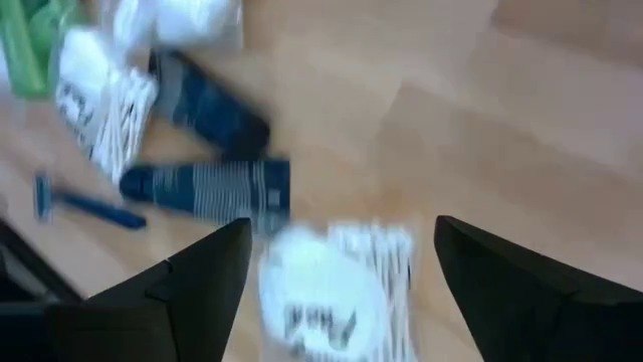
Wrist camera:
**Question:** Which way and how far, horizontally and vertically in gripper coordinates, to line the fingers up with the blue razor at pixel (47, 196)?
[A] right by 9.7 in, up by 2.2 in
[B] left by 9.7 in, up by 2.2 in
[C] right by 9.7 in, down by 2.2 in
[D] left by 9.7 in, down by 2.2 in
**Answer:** D

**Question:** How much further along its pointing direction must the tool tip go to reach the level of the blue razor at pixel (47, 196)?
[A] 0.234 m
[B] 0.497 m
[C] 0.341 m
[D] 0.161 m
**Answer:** D

